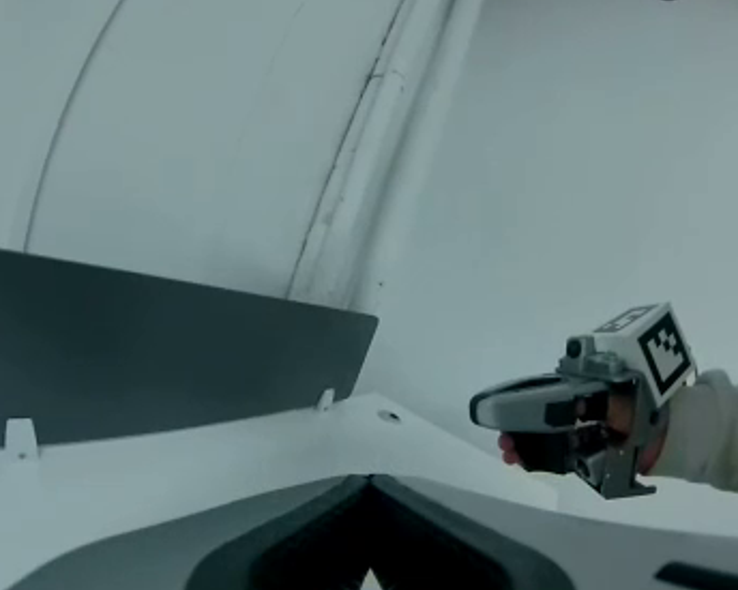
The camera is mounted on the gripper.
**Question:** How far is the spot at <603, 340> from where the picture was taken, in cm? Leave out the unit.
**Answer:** 24.8

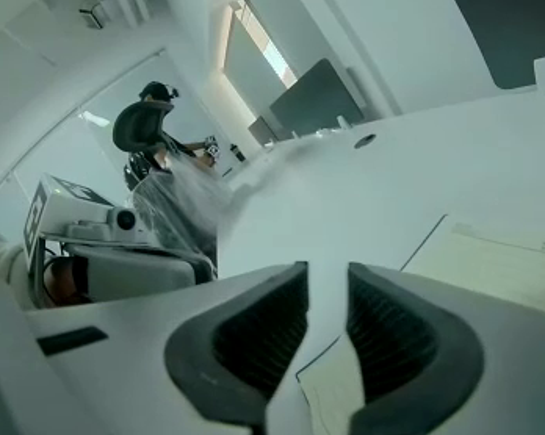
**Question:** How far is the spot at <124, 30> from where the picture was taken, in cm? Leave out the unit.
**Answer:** 206.3

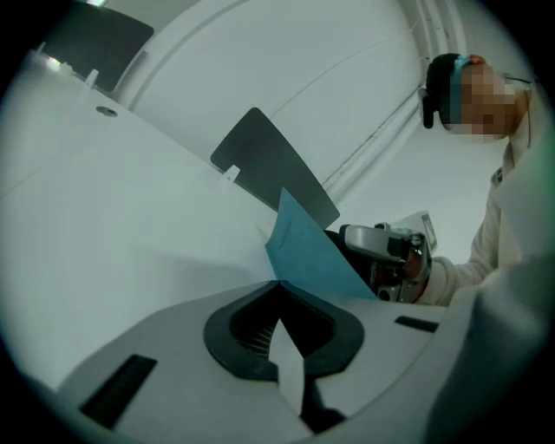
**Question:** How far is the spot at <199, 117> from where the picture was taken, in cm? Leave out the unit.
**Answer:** 37.4

